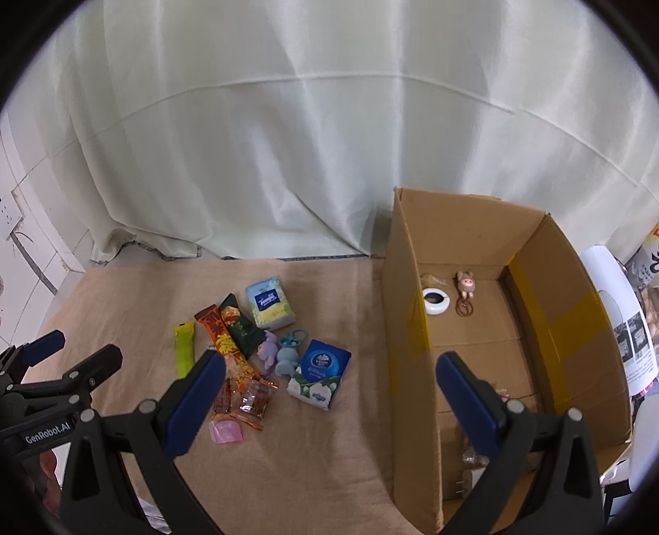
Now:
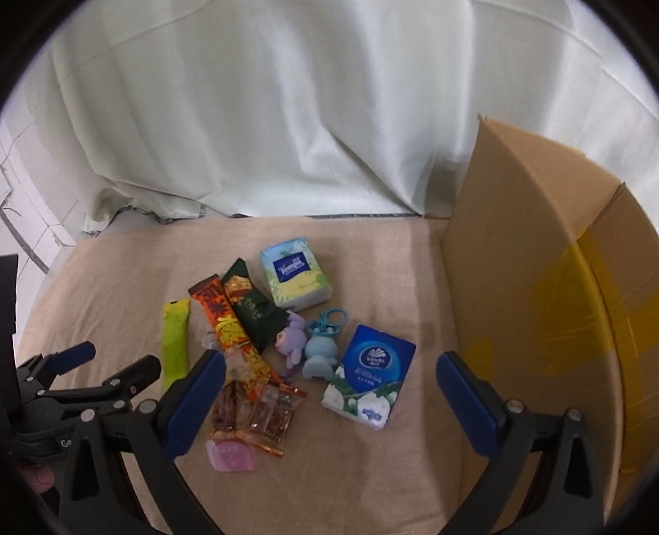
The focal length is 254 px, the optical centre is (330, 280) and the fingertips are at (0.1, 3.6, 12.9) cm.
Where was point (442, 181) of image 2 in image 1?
[384, 227]
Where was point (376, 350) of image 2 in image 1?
[322, 356]
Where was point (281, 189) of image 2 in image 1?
[261, 236]
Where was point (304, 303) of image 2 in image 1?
[276, 325]
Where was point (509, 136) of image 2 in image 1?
[422, 198]
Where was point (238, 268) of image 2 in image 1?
[230, 300]
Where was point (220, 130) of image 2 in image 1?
[212, 193]
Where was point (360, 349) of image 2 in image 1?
[312, 355]
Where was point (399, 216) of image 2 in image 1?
[350, 257]
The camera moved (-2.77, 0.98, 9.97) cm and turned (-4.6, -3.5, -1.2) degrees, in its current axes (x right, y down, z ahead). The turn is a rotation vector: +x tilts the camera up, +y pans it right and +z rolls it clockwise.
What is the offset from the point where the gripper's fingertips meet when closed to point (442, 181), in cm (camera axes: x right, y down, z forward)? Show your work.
Match in image 1: (384, 227)
Lens distortion: too large to triangulate
Estimated depth: about 26.0 cm
Right of the camera: about 13.1 cm
Down from the camera: about -11.6 cm
Offset = (right, down, depth) - fingertips = (13.1, -11.6, 26.0) - (0.1, 3.6, 12.9) = (13.0, -15.2, 13.1) cm
If I closed now, would that point be between the fingertips? no
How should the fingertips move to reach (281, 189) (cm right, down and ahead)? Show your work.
Match in image 1: (261, 236)
Lens distortion: too large to triangulate
Estimated depth: about 31.4 cm
Right of the camera: about -6.4 cm
Down from the camera: about -11.9 cm
Offset = (right, down, depth) - fingertips = (-6.4, -11.9, 31.4) - (0.1, 3.6, 12.9) = (-6.5, -15.5, 18.5) cm
If I closed now, would that point be between the fingertips? no
